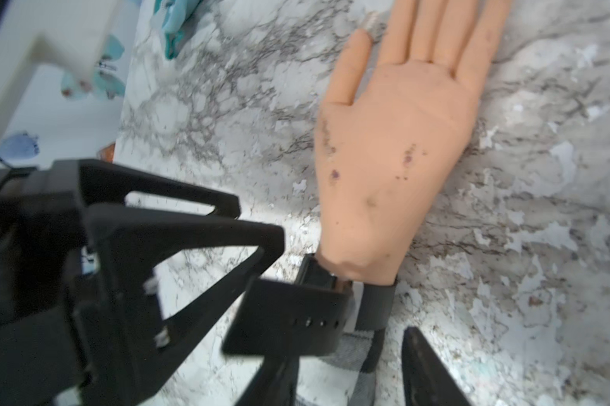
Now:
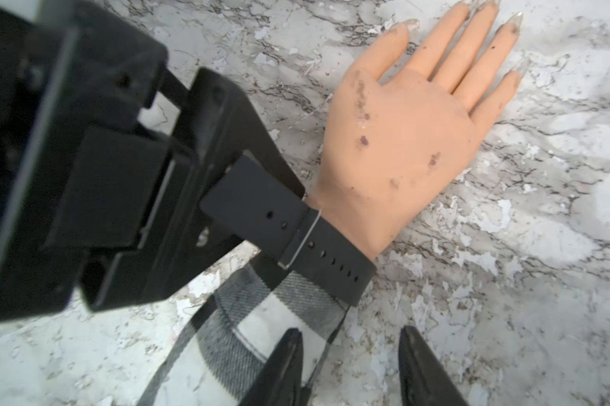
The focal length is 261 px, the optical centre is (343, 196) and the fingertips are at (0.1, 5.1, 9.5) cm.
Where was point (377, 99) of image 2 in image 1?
[341, 125]
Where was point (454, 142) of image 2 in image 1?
[434, 120]
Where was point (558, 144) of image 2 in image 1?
out of view
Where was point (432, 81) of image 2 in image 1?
[408, 60]
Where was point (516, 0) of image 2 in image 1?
out of view
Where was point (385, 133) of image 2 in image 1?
[354, 154]
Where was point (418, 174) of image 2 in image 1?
[394, 181]
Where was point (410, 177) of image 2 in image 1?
[386, 188]
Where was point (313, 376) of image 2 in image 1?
[354, 405]
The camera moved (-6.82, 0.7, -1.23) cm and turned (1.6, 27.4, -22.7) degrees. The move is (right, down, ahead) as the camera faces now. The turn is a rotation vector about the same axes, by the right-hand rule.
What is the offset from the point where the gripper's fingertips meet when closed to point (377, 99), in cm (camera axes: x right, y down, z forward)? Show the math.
In image 1: (341, 125)
Lens distortion: small
Corrected for the turn = (341, 125) rotated by (-1.6, -27.4, 22.7) degrees = (240, 105)
Shift in x = 240 − 377 = -137 px
Pixels from centre = 240 − 343 = -103 px
Depth = (focal length × move right − pixels from centre × move ahead) ÷ shift = (261 × (-6.82) − (-103) × (-1.23)) ÷ (-137) = (-1780.02 − 126.69) ÷ (-137) = -1906.71 ÷ (-137) = 13.9 cm
Right of the camera ≈ 1.8 cm
Down from the camera ≈ -4.8 cm
From the fingertips = (right, down, depth) − fingertips = (1.8, -4.8, 13.9) − (0.1, 5.1, 9.5) = (1.7, -9.9, 4.4) cm
If I closed now, would that point be between the fingertips? no
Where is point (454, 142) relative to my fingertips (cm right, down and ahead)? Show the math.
In image 1: (434, 120)
Lens distortion: small
Corrected for the turn = (434, 120) rotated by (-1.6, -27.4, 22.7) degrees = (328, 147)
Shift in x = 328 − 454 = -126 px
Pixels from centre = 328 − 343 = -15 px
Depth = (focal length × move right − pixels from centre × move ahead) ÷ shift = (261 × (-6.82) − (-15) × (-1.23)) ÷ (-126) = (-1780.02 − 18.45) ÷ (-126) = -1798.47 ÷ (-126) = 14.3 cm
Right of the camera ≈ 6.1 cm
Down from the camera ≈ -2.8 cm
From the fingertips = (right, down, depth) − fingertips = (6.1, -2.8, 14.3) − (0.1, 5.1, 9.5) = (6.0, -7.9, 4.8) cm
If I closed now, would that point be between the fingertips? no
